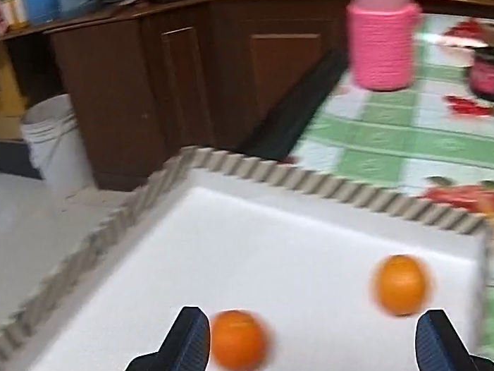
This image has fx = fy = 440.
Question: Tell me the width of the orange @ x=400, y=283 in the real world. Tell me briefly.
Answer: About 31 mm.

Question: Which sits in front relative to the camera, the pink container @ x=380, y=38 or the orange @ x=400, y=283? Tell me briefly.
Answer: The orange, by the look of it.

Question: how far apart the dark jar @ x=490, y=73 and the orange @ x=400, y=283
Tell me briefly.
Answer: It's about 350 mm.

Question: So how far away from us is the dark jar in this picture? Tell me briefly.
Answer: Roughly 463 mm from the viewpoint.

